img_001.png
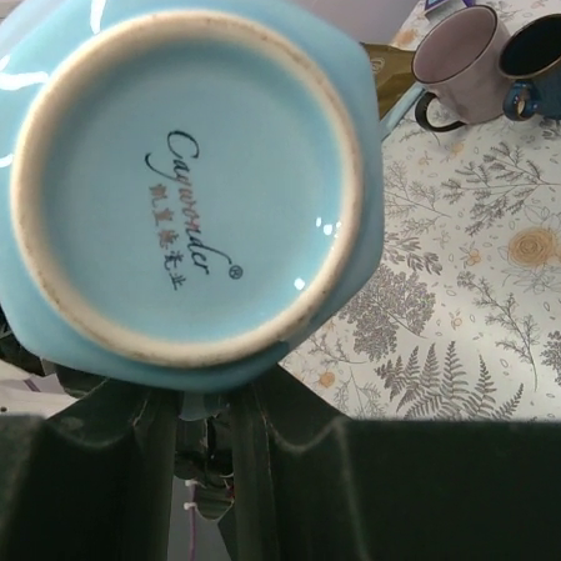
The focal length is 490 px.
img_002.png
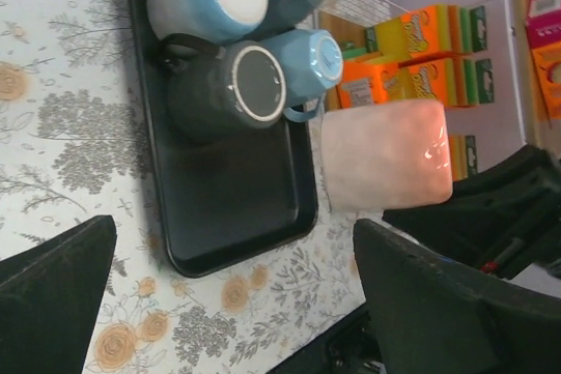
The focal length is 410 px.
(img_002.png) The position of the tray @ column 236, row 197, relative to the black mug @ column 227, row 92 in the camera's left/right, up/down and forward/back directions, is 0.3 inches right, 3.9 inches down and 4.5 inches forward.
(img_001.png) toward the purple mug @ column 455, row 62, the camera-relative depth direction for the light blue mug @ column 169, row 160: farther
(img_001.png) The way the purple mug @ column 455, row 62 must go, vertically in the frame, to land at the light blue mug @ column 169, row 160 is down.
